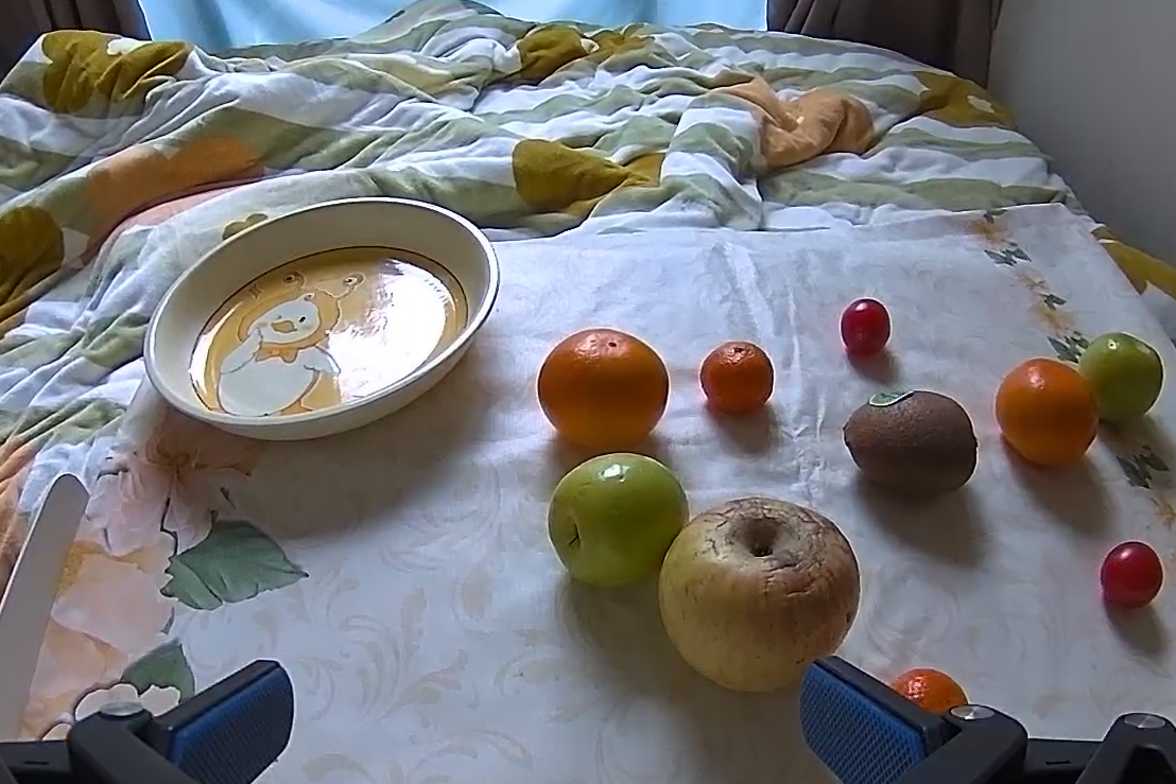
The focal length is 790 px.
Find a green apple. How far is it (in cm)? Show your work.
Pixel: (619, 508)
Opposite edges: (576, 578), (649, 457)
Apparent size = sqrt((649 - 576)^2 + (578 - 457)^2) = 141 px
Physical size: about 5.4 cm
Depth = focal length * physical size / apparent size = 790 * 5.4 / 141 = 30.3 cm
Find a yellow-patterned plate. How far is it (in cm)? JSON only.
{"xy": [324, 317], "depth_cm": 42.9}
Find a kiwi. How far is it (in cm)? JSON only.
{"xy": [908, 441], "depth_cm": 31.9}
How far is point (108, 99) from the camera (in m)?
0.896
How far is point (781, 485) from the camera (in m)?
0.346
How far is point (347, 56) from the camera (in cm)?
104.1
